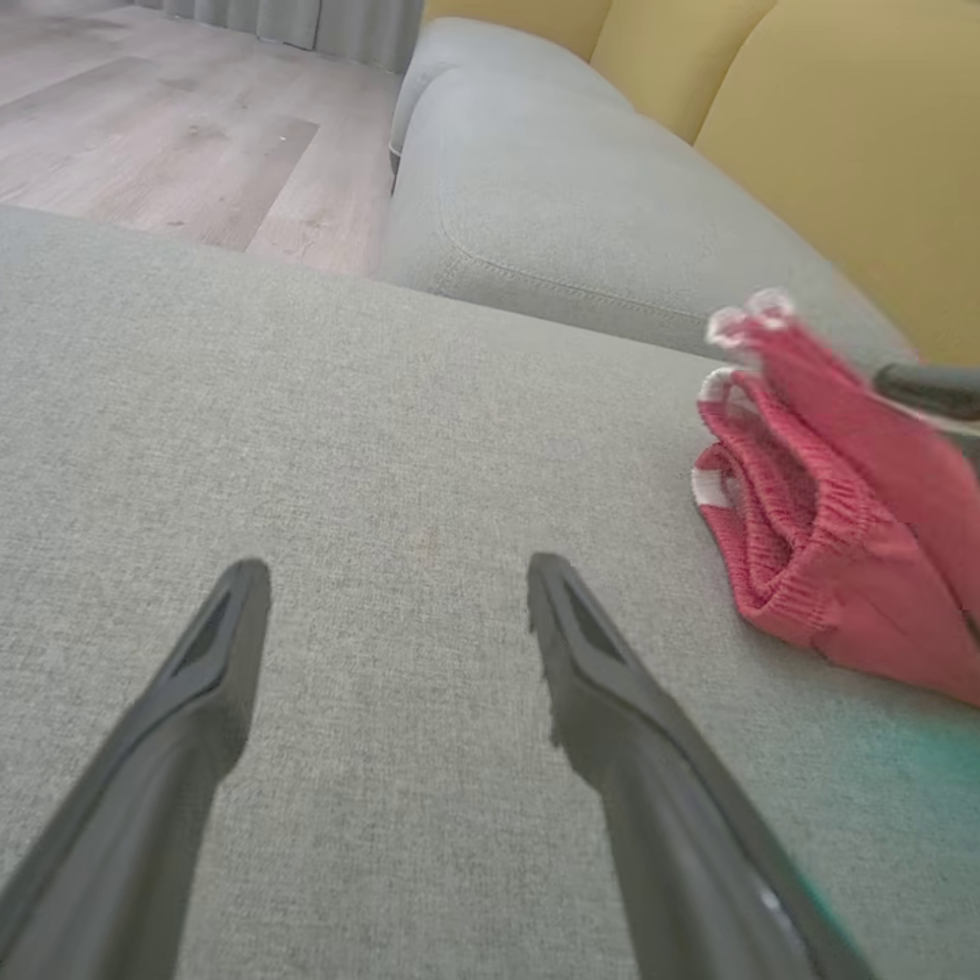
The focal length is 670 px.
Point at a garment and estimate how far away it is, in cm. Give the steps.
Location: (894, 576)
Edges: (815, 649), (964, 460)
Span in the image = √((964 - 815)² + (649 - 460)²) = 241 px
Real span ≈ 7.6 cm
Distance from the camera = focal length · real span / span in the image = 670 · 7.6 / 241 = 21.1 cm
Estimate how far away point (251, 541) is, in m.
0.22
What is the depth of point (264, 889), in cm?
15.1
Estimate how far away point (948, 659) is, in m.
0.22
